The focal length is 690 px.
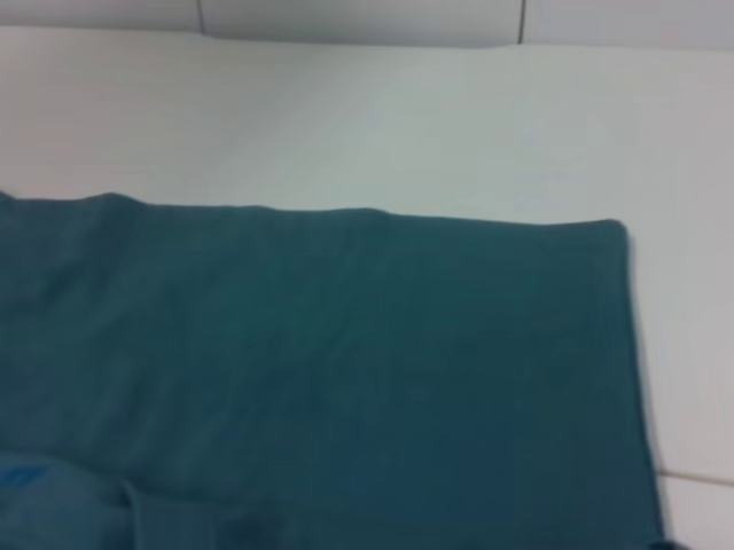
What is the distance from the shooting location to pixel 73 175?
54.8cm

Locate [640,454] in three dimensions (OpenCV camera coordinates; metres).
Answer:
(0.115, 0.076, 0.303)

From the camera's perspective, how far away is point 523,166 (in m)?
0.534

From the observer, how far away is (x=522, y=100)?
644 millimetres

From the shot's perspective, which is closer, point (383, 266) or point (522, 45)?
point (383, 266)

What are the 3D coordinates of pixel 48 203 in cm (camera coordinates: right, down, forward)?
(-23.2, -5.4, 50.1)

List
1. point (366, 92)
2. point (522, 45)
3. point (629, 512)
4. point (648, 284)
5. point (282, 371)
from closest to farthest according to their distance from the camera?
point (629, 512), point (282, 371), point (648, 284), point (366, 92), point (522, 45)

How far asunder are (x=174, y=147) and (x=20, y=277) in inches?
7.83

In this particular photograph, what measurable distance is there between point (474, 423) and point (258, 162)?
0.317 m

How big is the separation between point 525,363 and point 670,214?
0.614ft

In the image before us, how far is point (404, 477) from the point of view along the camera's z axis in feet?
0.975

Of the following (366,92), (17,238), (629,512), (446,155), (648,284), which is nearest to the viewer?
(629,512)

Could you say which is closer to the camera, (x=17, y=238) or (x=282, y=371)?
(x=282, y=371)

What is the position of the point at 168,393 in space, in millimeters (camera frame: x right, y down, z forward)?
(-101, 57, 345)

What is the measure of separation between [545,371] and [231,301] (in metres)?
0.181

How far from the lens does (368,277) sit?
0.419 m

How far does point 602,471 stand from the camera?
0.973ft

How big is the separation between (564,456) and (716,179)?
0.984 feet

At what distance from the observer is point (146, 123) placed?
2.073 ft

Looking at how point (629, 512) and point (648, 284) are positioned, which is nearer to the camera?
point (629, 512)

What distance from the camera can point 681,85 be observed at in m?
0.656

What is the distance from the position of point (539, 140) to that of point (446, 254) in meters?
0.189

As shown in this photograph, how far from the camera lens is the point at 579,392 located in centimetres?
33.5
